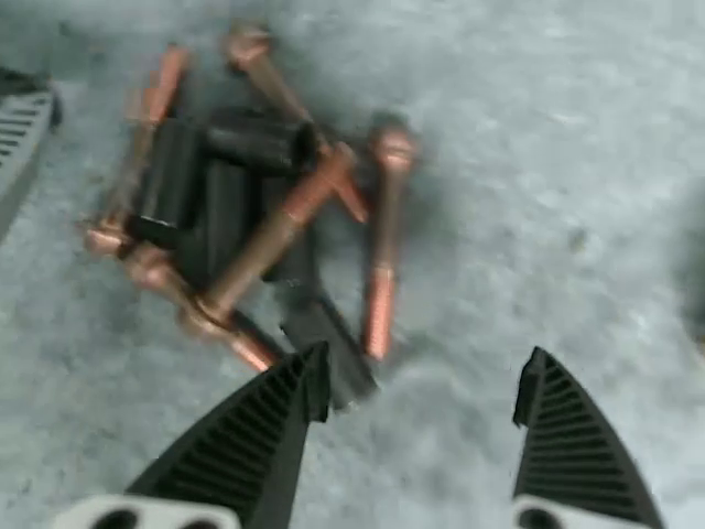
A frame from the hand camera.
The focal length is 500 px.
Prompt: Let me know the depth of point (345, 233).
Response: roughly 17.0 cm

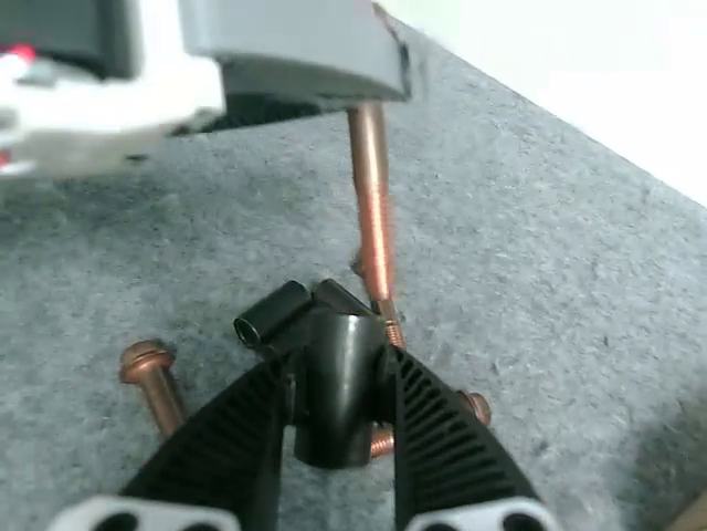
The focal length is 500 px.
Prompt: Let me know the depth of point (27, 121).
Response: roughly 6.4 cm

